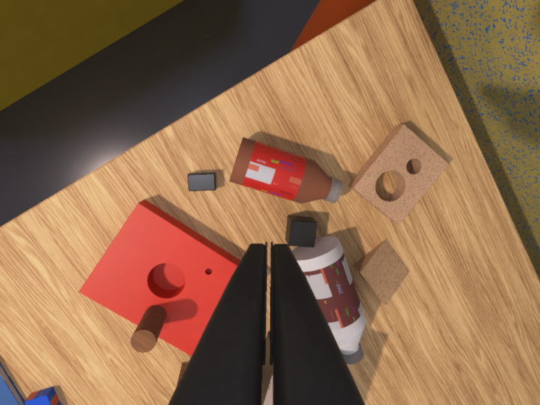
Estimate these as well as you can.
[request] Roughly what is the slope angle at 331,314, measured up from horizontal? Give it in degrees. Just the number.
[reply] 18
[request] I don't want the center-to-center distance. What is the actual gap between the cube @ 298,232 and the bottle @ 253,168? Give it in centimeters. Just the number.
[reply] 2
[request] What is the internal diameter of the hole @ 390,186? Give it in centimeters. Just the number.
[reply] 4
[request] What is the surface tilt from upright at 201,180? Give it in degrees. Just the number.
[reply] 90
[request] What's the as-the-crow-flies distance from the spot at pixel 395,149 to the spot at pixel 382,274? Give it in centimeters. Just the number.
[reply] 16
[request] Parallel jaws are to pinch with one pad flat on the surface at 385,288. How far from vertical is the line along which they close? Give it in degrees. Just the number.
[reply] 27
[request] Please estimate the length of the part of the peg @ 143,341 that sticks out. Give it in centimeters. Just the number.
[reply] 6
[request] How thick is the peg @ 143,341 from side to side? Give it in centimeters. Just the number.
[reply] 3
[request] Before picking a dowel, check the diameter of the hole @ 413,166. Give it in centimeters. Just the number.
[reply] 2
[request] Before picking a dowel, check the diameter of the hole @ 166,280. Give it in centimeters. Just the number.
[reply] 5
